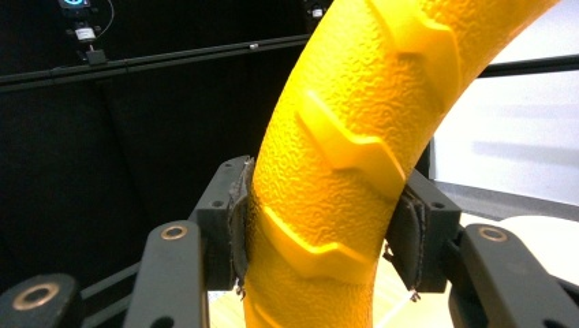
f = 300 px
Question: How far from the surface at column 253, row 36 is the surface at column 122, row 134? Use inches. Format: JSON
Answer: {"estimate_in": 23.9}

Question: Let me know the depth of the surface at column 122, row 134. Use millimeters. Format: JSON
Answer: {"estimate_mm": 951}

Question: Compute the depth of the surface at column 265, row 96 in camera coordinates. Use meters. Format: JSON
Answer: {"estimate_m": 1.242}

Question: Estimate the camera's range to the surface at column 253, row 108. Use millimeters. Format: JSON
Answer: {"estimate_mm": 1218}

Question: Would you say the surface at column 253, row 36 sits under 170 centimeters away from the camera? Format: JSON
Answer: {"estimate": true}

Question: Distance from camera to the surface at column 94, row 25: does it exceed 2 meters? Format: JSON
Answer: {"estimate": false}

